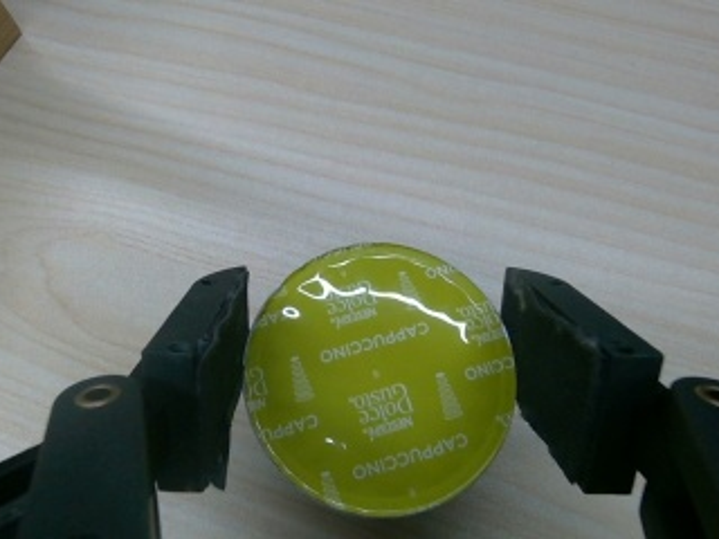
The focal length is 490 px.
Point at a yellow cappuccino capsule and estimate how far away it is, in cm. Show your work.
Pixel: (380, 389)
Edges: (246, 380), (513, 380)
Apparent size = 513 - 246 = 267 px
True size ≈ 4.5 cm
Distance = focal length × true size / apparent size = 490 × 4.5 / 267 = 8.3 cm
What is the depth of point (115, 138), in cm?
16.7
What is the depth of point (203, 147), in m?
0.17
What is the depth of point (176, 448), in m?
0.07
